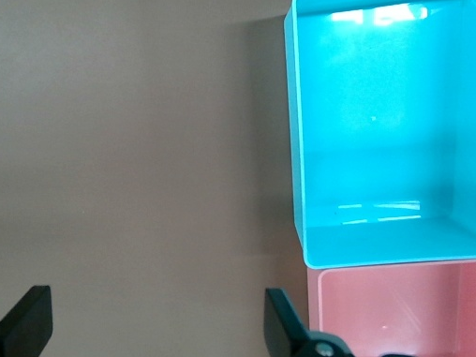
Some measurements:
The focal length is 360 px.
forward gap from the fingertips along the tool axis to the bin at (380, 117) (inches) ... 13.1
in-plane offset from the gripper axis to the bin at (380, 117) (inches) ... right 11.0, up 3.3
